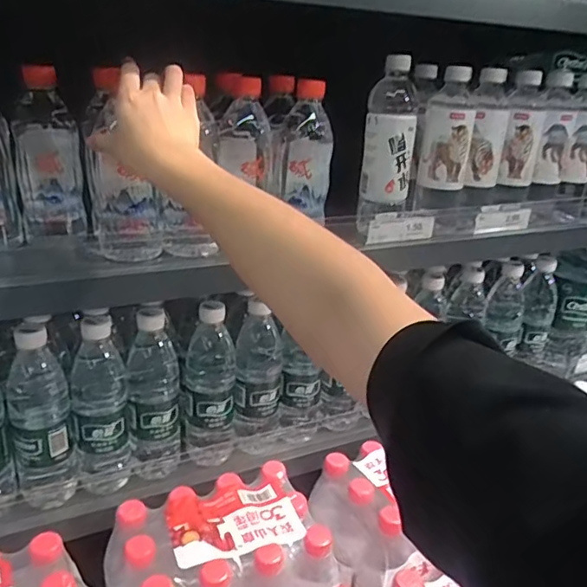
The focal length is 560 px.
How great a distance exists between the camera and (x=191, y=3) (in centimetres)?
63.7

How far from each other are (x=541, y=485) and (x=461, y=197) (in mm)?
610

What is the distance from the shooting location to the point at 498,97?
72.4 centimetres

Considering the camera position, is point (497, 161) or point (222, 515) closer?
point (222, 515)

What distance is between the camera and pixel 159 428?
0.696m

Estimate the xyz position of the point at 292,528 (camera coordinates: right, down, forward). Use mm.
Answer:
(-2, 273, 652)

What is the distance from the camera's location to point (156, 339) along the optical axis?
68.4 centimetres

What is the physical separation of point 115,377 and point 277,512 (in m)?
0.251

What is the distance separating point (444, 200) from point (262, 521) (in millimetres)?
473

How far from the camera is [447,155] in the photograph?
73.5 cm

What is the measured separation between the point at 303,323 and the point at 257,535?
0.388 meters

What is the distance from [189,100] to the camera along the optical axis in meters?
0.534

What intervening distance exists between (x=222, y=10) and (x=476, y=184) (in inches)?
15.61

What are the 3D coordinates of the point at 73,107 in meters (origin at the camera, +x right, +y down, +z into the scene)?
(-0.242, -0.204, 0.616)

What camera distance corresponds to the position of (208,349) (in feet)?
2.354

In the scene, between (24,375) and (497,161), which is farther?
(497,161)

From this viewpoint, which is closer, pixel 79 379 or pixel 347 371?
pixel 347 371

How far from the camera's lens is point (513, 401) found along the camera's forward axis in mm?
237

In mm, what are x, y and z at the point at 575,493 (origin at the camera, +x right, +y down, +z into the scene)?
(100, 71, 198)

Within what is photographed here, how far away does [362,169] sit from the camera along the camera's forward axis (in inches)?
28.64

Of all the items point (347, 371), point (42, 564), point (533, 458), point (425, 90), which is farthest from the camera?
point (425, 90)

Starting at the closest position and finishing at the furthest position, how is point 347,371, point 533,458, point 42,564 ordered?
point 533,458 → point 347,371 → point 42,564

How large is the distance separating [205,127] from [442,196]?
0.341 metres
